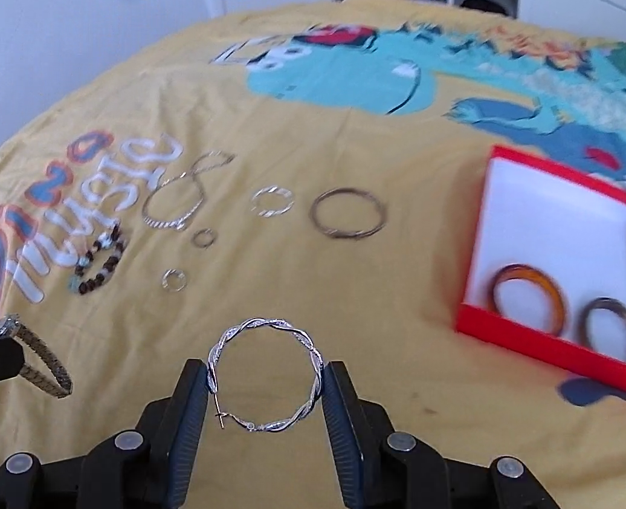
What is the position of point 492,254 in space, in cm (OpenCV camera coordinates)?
(15.8, -0.2, 30.2)

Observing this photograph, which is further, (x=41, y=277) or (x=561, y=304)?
(x=41, y=277)

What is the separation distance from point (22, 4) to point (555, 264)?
1886 mm

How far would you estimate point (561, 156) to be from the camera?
0.395 m

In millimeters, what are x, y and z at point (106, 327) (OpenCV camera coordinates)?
(-172, 60, 273)

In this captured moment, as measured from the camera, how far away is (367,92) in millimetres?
524

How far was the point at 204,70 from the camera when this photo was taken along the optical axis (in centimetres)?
65.6

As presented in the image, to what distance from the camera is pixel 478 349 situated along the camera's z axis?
0.246 m

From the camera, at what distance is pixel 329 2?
103.5 cm

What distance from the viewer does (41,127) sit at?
62.1cm

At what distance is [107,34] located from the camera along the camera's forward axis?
1430 mm

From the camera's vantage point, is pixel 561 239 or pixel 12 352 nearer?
pixel 12 352

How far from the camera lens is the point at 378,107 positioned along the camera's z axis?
0.486 m

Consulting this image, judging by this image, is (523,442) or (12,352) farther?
(523,442)

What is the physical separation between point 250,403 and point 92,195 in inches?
13.18

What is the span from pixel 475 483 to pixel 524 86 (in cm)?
68.0

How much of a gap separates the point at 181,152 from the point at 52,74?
142.7 cm

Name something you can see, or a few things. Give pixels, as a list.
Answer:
- twisted silver hoop (265, 384)
- chain (177, 202)
- dark bangle (347, 214)
- small silver hoop (271, 201)
- beaded bracelet (99, 263)
- watch (38, 359)
